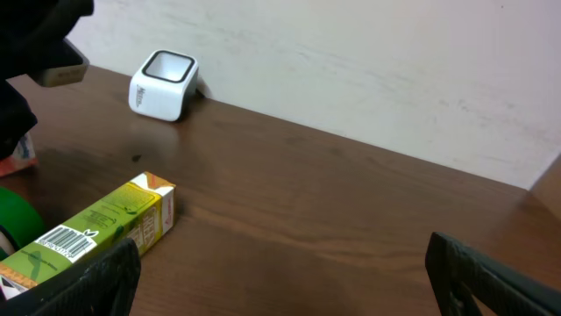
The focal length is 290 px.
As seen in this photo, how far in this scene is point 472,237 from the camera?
42.6 cm

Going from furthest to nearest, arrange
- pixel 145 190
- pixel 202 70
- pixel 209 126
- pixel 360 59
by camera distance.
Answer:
1. pixel 202 70
2. pixel 360 59
3. pixel 209 126
4. pixel 145 190

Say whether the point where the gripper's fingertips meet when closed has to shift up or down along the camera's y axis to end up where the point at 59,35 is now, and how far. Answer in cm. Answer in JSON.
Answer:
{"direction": "up", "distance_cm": 11.7}

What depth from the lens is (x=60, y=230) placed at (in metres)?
0.202

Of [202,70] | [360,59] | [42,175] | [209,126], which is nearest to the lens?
[42,175]

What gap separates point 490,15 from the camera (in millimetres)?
496

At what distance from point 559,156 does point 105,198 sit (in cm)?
83.3

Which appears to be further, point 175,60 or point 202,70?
point 202,70

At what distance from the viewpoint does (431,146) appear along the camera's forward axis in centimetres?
62.1

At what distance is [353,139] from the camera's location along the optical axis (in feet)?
2.072

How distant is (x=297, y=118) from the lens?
0.623 meters

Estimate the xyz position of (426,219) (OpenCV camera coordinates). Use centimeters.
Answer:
(22.9, 9.7, 43.5)

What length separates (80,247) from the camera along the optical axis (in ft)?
0.635

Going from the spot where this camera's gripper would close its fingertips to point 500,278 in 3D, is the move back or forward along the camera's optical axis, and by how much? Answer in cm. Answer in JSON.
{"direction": "back", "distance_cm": 3.0}

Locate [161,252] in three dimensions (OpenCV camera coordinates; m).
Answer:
(-0.112, 0.092, 0.273)

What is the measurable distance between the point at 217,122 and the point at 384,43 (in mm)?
347

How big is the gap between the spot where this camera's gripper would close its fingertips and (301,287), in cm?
20.9

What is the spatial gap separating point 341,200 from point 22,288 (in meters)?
0.353

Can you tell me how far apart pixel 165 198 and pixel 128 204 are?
33 mm

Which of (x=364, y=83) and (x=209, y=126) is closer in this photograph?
(x=209, y=126)

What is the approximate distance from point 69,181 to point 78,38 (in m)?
0.424

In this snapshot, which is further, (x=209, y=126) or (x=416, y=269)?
(x=209, y=126)

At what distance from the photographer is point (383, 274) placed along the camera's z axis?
32.0cm

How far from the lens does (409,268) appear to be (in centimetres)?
33.9

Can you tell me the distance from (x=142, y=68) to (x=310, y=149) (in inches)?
12.74

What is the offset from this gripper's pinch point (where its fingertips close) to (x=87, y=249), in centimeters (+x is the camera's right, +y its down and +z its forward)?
(-13.1, 2.9, 9.9)

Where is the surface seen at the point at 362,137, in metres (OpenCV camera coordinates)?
(0.187, -0.043, 0.628)
